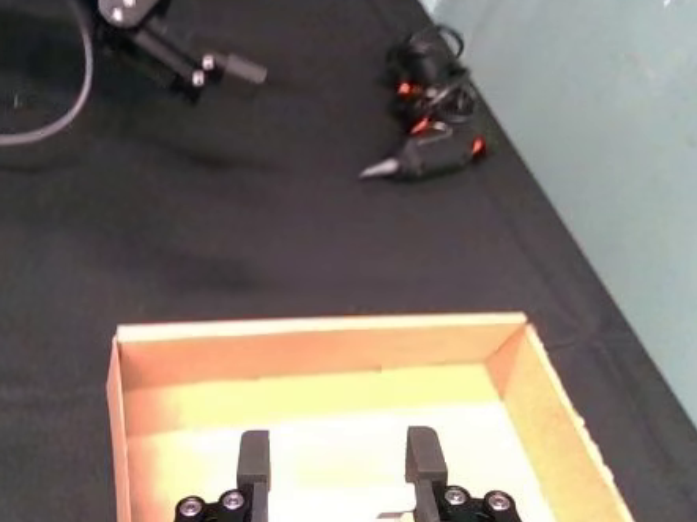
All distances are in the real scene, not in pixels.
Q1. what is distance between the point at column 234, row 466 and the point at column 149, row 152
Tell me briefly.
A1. About 18.6 centimetres, straight-line.

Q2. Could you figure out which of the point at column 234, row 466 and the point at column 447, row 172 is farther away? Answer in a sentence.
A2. The farther one is the point at column 447, row 172.

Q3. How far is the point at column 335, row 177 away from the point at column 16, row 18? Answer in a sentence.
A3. My estimate is 22.9 centimetres.

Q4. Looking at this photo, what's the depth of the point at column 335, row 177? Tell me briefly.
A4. Roughly 40.0 centimetres from the viewpoint.

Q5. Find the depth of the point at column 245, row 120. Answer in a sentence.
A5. Its depth is about 40.0 centimetres.

